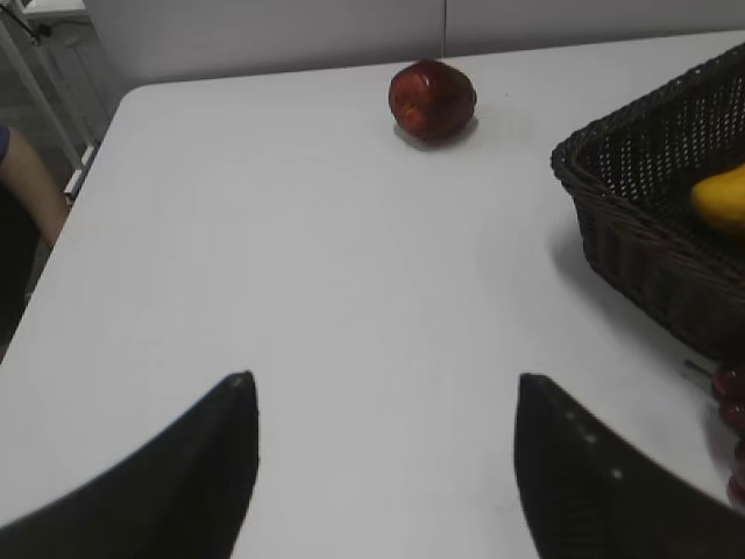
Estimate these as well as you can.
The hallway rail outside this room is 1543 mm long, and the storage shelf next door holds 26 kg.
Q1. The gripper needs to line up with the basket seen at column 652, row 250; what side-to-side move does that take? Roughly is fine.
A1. right 6 inches

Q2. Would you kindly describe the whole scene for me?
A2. A white tabletop fills most of the view, with a dark red, rounded object near its far edge and a dark woven basket holding something yellow on the right. More dark red, rounded items lie by the basket at the right edge, and two dark gripper fingers come in from the bottom. Part of a person's arm can be seen at the far left.

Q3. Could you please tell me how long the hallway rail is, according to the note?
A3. 1543 mm

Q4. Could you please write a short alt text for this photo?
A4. A robot gripper's dark fingers reach over a white table with a dark basket and some red objects on it.

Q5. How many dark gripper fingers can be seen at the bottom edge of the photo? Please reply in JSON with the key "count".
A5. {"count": 2}

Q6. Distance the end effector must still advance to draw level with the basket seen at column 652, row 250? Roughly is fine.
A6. 9 inches

